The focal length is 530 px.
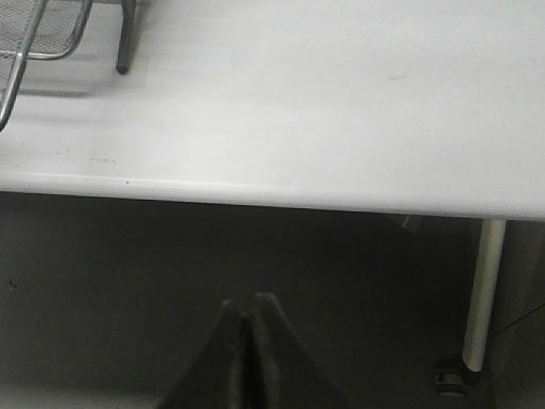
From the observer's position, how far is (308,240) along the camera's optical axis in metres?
1.200

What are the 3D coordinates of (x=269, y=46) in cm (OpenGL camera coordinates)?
(-0.3, 14.7, -49.2)

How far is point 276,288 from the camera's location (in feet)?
3.778

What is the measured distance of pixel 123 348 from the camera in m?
1.097

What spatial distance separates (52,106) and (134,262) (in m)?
0.761

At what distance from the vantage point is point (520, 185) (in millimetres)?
434

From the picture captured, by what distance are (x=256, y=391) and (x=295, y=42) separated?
44.6cm

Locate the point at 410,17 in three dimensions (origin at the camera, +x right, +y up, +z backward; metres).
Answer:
(0.132, 0.179, -0.515)

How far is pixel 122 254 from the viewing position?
3.864 ft

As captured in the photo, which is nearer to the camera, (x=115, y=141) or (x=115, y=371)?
(x=115, y=141)

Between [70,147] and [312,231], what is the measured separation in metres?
0.827

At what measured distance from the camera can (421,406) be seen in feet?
3.441

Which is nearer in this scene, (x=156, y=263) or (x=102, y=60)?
(x=102, y=60)

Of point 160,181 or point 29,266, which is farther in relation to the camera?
point 29,266

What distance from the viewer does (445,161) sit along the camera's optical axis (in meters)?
0.441

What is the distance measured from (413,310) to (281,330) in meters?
1.098

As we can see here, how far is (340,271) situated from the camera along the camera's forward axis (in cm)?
117.0

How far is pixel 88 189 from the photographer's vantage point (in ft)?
1.379

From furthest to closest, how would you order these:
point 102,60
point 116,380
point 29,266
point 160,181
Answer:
point 29,266
point 116,380
point 102,60
point 160,181

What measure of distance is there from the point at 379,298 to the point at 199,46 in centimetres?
79.9

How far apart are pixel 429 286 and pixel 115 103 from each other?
2.909 ft

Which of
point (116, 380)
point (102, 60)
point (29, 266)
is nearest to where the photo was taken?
point (102, 60)

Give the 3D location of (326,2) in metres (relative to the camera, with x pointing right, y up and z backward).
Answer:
(0.053, 0.198, -0.521)
